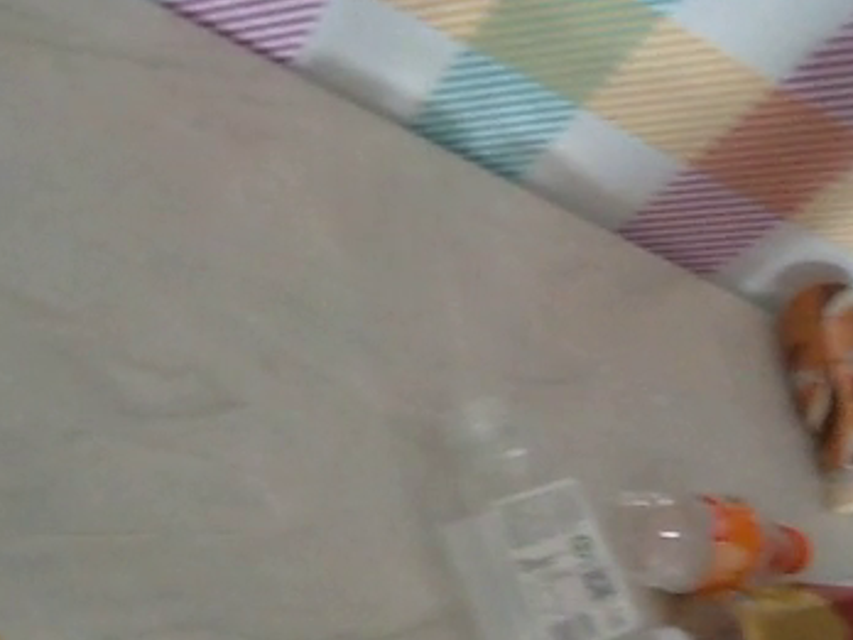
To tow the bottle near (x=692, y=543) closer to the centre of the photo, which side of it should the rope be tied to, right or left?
left

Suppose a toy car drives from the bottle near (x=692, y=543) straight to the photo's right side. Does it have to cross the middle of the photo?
no

